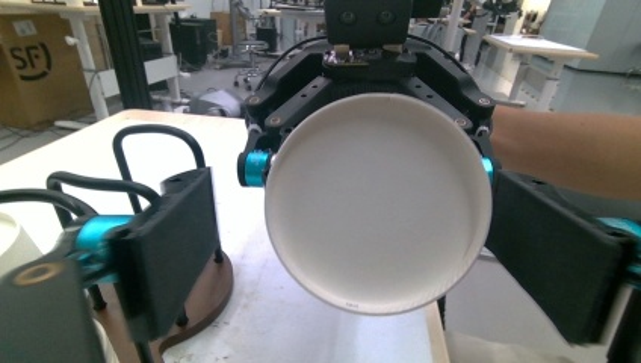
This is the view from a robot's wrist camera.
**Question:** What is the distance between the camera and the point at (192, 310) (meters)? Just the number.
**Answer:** 0.242

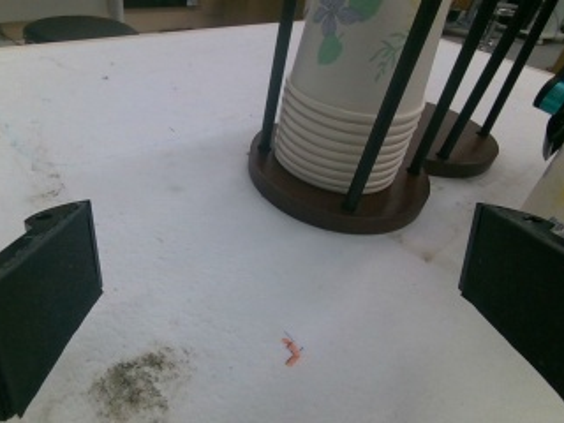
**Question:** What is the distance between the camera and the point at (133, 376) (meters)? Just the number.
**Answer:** 0.121

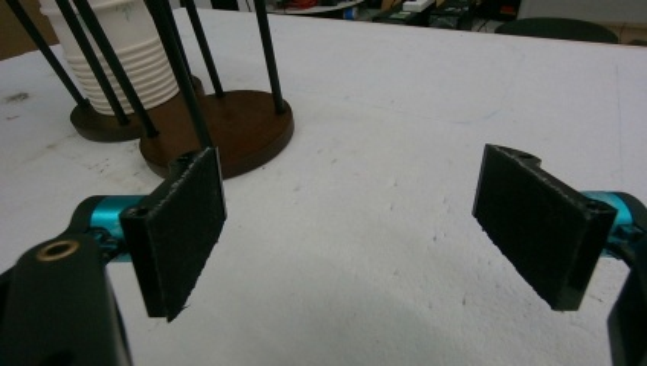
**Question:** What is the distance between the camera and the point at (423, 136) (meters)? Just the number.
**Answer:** 0.223

